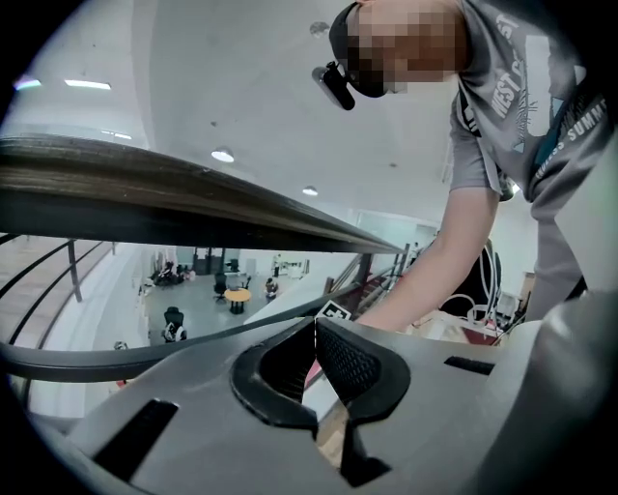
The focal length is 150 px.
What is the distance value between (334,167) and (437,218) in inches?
161.95

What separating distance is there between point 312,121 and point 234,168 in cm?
438.0

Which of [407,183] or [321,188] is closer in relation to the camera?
[407,183]

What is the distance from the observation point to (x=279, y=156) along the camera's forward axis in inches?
198.08

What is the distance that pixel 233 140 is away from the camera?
4102 mm

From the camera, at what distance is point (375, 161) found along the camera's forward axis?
417.2 cm

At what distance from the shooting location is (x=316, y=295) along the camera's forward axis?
3422 mm

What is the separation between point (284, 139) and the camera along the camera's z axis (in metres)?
3.97

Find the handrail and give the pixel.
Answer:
(193, 204)

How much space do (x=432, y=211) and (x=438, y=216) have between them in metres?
0.28

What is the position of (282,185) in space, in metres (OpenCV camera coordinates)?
(-1.742, -3.429, 7.682)

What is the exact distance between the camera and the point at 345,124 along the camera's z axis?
9.591 feet

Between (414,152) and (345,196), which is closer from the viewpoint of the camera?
(414,152)

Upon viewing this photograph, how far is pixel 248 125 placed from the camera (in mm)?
3334

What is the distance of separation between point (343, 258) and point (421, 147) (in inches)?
147.67

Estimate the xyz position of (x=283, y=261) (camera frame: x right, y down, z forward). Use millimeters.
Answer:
(-2199, 1073, 10422)

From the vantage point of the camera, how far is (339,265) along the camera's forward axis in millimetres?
4149

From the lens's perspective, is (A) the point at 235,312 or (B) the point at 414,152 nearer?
(B) the point at 414,152
